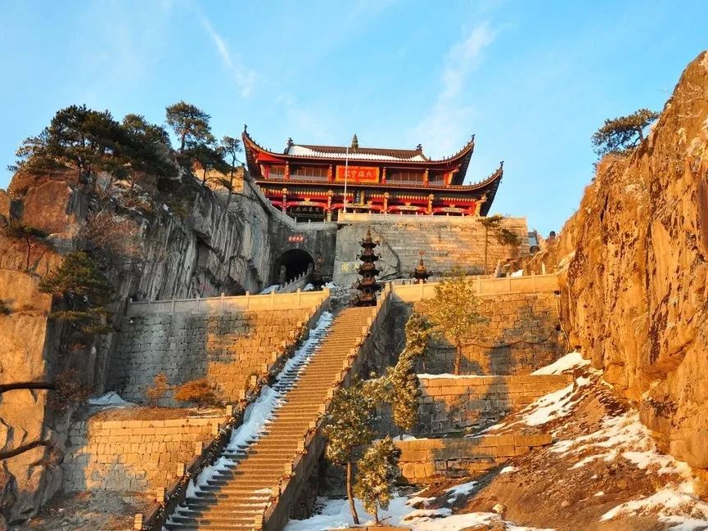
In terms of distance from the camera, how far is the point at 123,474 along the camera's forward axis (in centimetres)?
2247

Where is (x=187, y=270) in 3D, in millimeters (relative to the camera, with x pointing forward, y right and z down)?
(34266, -8327, 244)

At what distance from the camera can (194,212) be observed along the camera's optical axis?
34988 mm

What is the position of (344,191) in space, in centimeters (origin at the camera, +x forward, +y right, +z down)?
(5815, -84, -624)

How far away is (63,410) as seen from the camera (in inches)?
920

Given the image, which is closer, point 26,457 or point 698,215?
point 698,215

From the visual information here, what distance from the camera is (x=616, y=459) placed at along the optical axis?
41.9ft

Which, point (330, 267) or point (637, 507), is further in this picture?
point (330, 267)

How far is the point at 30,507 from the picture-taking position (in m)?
21.3

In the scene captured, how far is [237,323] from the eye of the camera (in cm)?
3004

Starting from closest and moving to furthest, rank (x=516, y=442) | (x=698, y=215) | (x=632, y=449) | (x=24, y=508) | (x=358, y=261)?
(x=698, y=215) → (x=632, y=449) → (x=516, y=442) → (x=24, y=508) → (x=358, y=261)

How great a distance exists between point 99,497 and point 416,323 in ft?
38.6

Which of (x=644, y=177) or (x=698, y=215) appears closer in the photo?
(x=698, y=215)

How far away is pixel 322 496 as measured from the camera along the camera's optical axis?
18081 mm

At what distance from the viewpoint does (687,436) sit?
35.0ft

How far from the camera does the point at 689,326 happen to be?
35.4 ft

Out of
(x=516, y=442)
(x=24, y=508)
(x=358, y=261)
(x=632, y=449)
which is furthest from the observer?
(x=358, y=261)

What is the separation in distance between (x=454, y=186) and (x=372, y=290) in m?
27.4

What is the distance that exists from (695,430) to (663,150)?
5236 mm

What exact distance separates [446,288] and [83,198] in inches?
591

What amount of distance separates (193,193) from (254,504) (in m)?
22.3

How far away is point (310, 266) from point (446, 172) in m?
19.1

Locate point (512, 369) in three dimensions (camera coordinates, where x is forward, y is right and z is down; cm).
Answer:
(2772, 637, 417)
